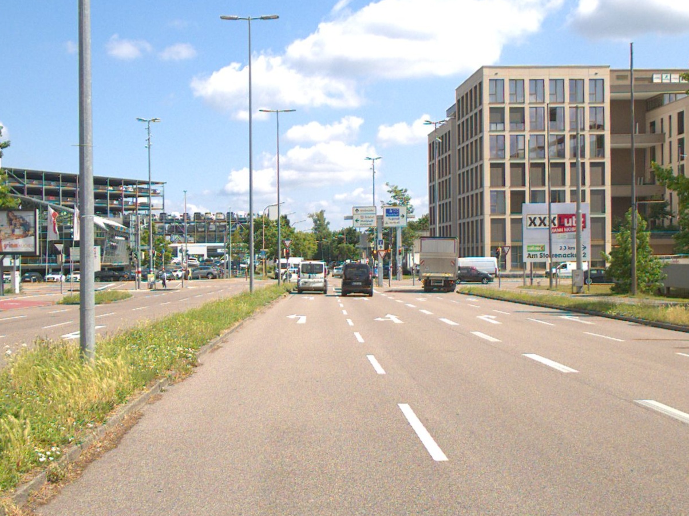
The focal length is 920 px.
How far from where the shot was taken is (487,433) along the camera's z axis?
8741 millimetres

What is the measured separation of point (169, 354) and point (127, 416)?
15.5 ft

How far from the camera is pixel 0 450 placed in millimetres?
6349

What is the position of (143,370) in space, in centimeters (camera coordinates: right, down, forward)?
(-244, 130, 1113)

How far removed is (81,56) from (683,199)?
87.3 feet

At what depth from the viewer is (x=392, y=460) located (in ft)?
24.3

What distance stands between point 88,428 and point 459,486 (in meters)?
3.32

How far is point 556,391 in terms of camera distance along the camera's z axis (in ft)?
39.0

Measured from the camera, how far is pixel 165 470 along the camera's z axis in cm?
695

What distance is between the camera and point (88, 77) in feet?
38.1

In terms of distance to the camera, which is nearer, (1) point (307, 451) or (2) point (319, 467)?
(2) point (319, 467)

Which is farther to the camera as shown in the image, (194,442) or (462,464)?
(194,442)

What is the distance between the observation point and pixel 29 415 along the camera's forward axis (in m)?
7.65

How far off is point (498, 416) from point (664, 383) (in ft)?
12.8

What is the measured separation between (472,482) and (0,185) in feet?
217

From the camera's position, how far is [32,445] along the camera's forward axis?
21.3ft

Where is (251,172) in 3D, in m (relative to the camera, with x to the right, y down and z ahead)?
(-4.20, -3.65, 41.53)

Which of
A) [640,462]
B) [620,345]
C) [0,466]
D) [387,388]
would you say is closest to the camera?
[0,466]

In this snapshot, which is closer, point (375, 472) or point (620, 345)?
point (375, 472)

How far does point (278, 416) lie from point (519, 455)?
281 cm

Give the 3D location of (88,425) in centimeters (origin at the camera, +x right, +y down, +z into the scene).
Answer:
(-224, 140, 800)

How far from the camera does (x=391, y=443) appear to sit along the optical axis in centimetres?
818

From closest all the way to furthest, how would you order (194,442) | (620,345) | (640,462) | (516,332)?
(640,462)
(194,442)
(620,345)
(516,332)
